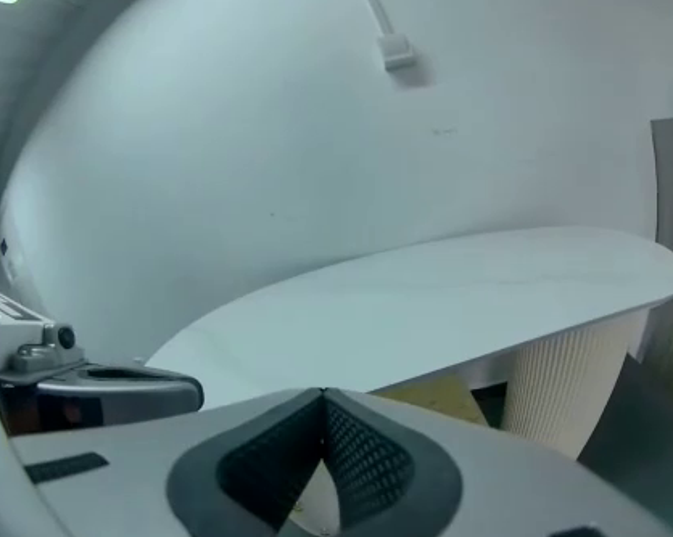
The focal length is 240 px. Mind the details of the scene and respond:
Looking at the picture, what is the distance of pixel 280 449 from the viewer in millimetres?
75

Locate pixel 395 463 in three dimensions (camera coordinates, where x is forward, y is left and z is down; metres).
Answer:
(0.061, -0.018, 0.060)

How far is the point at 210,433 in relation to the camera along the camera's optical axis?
0.210 ft

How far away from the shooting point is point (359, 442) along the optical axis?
7.8cm

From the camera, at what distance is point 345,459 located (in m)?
0.08

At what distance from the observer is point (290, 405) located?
0.296ft

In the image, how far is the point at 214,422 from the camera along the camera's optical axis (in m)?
0.07

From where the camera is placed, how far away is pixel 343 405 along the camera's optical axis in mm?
91

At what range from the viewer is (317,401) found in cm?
9.8

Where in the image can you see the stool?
(441, 401)

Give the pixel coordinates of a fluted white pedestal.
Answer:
[585,377]

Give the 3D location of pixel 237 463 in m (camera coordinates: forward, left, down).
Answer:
(0.057, 0.029, 0.059)
